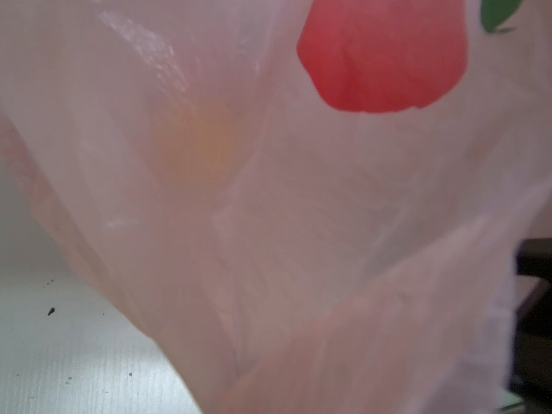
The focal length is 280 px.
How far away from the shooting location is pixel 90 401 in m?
0.178

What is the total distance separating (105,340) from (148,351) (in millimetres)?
31

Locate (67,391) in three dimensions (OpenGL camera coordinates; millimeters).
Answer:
(-141, -117, -172)

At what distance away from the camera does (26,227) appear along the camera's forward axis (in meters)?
0.171

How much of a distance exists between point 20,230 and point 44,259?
0.078 ft

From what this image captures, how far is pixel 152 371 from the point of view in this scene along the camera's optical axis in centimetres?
20.0

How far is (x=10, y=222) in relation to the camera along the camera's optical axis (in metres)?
0.167

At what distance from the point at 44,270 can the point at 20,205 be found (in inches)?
1.71

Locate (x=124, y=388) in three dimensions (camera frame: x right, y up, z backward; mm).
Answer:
(-110, -123, -189)

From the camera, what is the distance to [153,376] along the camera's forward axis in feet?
0.656

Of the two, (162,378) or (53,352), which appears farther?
(162,378)

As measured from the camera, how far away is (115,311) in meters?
0.192

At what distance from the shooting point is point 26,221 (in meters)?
0.172

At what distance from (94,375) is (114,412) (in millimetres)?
29

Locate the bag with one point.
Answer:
(277, 224)

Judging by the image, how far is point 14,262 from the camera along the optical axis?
16.6cm
